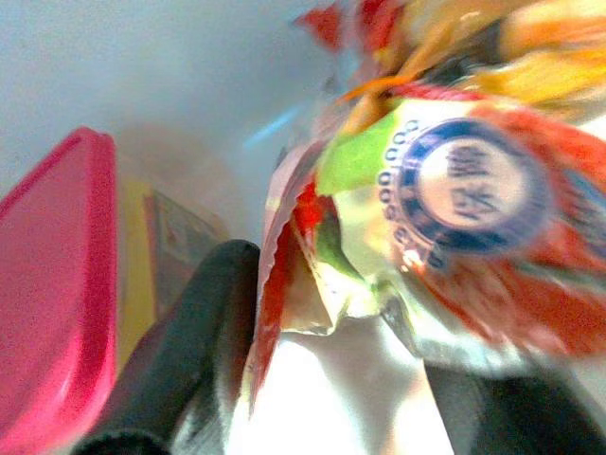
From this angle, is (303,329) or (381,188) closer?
(381,188)

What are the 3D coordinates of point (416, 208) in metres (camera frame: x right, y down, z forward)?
(0.018, -0.002, 0.063)

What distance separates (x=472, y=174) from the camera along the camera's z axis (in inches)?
2.42

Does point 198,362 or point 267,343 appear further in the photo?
point 267,343

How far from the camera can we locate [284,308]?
87 millimetres

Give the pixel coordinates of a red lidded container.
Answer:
[52, 284]

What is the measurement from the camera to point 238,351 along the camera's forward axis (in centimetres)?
7.1

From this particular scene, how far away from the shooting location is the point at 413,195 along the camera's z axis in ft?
0.206

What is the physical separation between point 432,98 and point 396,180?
18mm

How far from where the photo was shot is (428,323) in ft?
0.207

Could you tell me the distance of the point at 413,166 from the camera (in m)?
0.064

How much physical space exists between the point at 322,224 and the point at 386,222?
0.51 inches

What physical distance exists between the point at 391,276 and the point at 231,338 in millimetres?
30

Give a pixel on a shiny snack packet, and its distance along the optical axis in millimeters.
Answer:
(426, 198), 62 millimeters

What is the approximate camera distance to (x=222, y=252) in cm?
7.9

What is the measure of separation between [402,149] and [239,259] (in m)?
0.037

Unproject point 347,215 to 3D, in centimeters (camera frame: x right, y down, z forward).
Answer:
(0.8, -0.1, 6.8)

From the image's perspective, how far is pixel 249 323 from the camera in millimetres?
77
